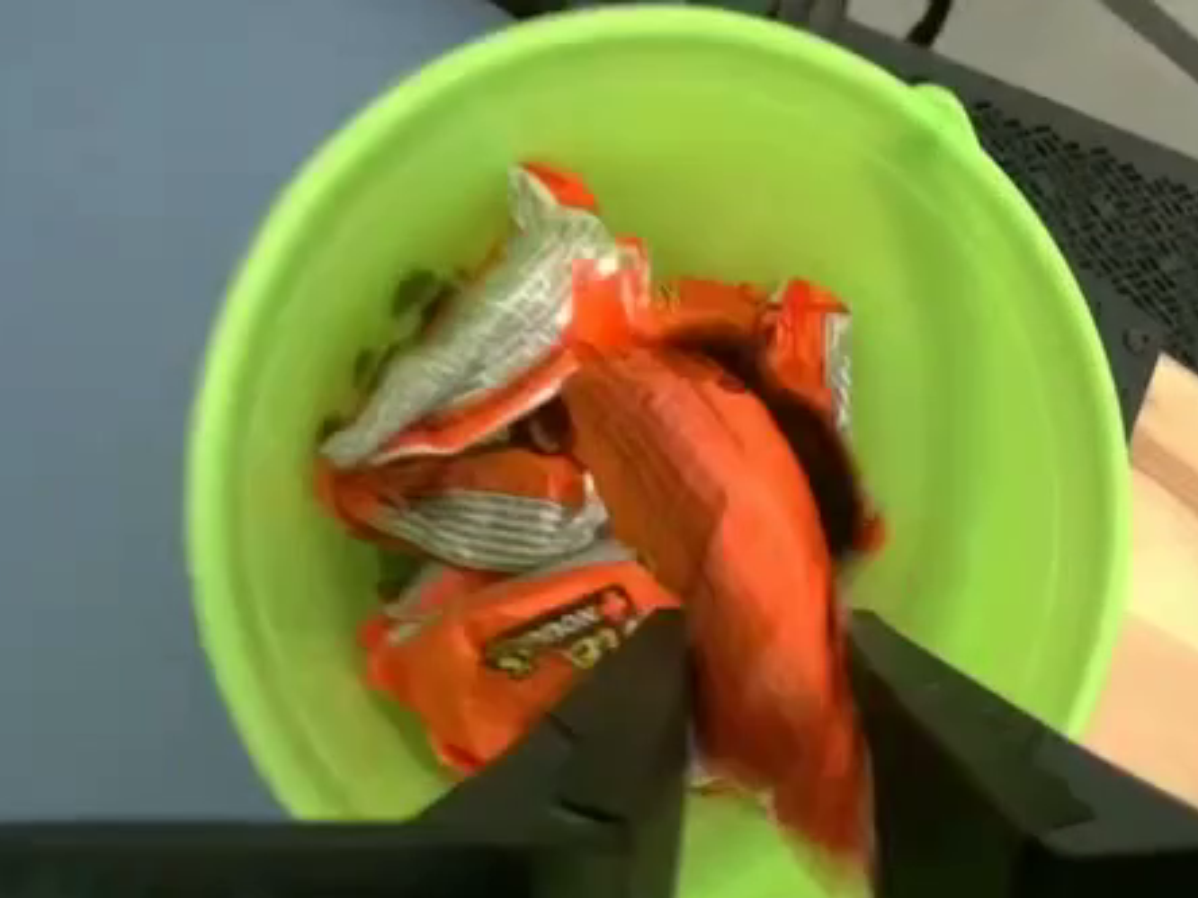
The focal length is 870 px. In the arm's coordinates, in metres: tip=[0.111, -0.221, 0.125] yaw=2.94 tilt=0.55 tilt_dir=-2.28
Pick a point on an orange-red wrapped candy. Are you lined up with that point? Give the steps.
Orange-red wrapped candy: at (721, 551)
Going straight down, the gripper lands at: (583, 612)
Offset right in the picture ≈ -0.012 m, after correcting for the viewing angle (in raw pixels, the point is right of the landing spot)
Offset up in the picture ≈ 0.009 m
Picture right, in the arm's axes = (cos(yaw), sin(yaw)) = (cos(2.94), sin(2.94)) = (-0.980, 0.200)
Picture up, in the arm's axes = (-sin(yaw), cos(yaw)) = (-0.200, -0.980)
Move = offset right * picture right + offset up * picture up = -0.012 * (-0.980, 0.200) + 0.009 * (-0.200, -0.980) = (0.010, -0.011) m
Target = tip + move = (0.111, -0.221) + (0.010, -0.011) = (0.121, -0.232) m
Length of the move = sqrt(0.010^2 + (-0.011)^2) = 0.015 m
Lined up (within 0.02 m)? 0.015 < 0.02, so yes
